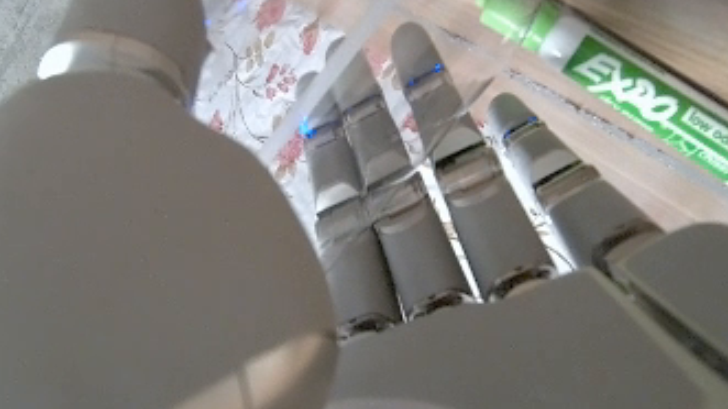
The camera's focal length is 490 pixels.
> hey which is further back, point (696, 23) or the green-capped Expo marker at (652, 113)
green-capped Expo marker at (652, 113)
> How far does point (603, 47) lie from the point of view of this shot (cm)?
16.2
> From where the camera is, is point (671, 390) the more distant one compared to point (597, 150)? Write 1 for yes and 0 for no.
0
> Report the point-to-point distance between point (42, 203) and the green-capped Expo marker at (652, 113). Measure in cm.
17.4
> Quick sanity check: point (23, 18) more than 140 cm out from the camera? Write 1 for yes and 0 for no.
0
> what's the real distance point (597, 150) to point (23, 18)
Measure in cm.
75.4
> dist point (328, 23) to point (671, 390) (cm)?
9.2
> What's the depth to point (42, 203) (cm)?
4.8
